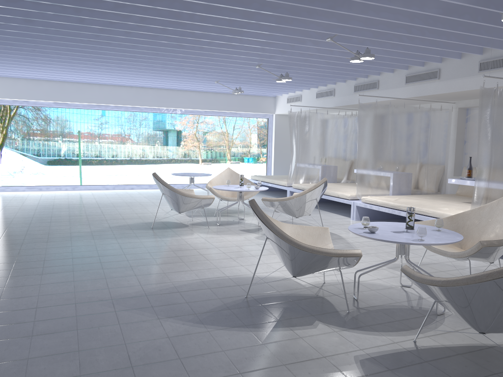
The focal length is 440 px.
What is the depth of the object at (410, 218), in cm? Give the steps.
Opposite edges: (411, 206), (409, 230)
Actual span ≈ 17.6 cm
Span in the image = √((411 − 409)² + (230 − 206)²) = 24 px
Depth = focal length × actual span ÷ span in the image = 440 × 17.6 ÷ 24 = 322.7 cm
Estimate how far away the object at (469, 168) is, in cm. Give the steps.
Opposite edges: (469, 156), (469, 178)
Actual span ≈ 30.1 cm
Span in the image = 178 − 156 = 22 px
Depth = focal length × actual span ÷ span in the image = 440 × 30.1 ÷ 22 = 602.0 cm
